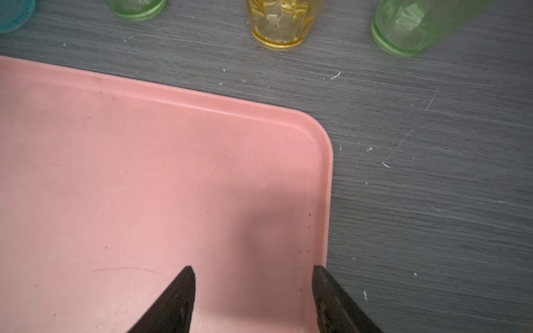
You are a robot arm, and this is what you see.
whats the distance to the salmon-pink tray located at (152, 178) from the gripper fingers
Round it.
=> Roughly 4 inches.
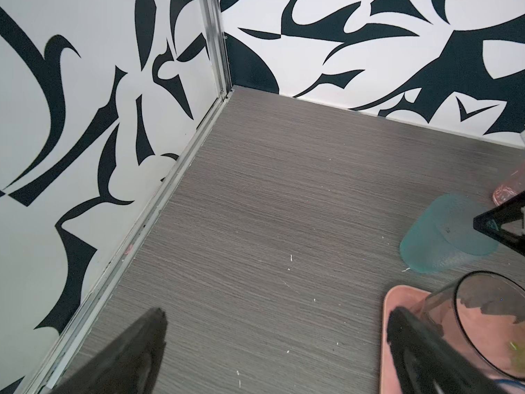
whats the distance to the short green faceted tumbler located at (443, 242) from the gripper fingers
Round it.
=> Roughly 11 inches.
